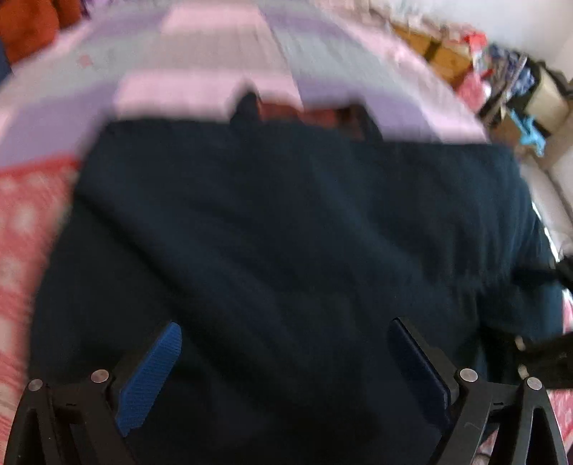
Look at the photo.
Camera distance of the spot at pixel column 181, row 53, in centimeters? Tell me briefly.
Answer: 30.4 cm.
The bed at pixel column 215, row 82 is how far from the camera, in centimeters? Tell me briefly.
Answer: The bed at pixel column 215, row 82 sits about 28.6 cm away.
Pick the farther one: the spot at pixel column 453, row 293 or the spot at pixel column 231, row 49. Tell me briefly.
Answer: The spot at pixel column 231, row 49, by depth.
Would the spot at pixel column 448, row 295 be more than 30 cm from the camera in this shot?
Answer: No.
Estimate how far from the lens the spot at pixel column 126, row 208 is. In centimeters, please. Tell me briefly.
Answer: It's 16.0 cm away.
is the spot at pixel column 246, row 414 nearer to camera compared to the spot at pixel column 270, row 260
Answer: Yes.
